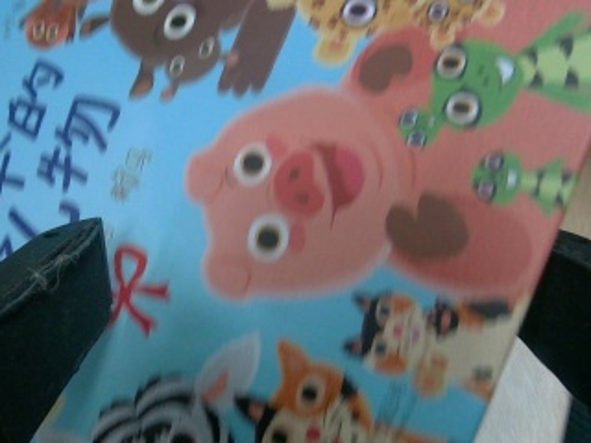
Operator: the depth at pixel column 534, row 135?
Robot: 8.7cm.
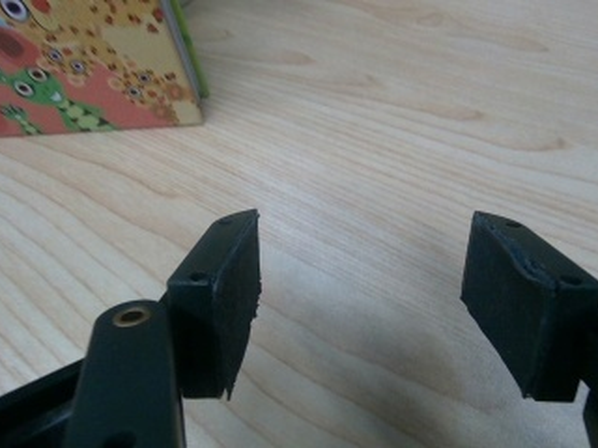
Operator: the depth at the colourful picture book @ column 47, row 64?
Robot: 16.2cm.
